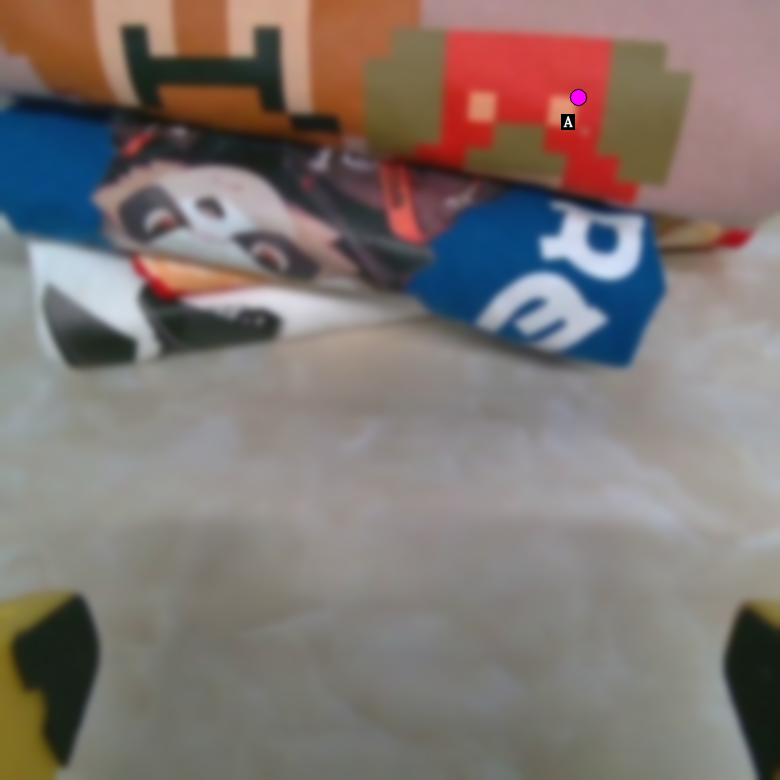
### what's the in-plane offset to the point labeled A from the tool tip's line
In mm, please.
43 to the right / 69 up

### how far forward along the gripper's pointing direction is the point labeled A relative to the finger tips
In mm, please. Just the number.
111

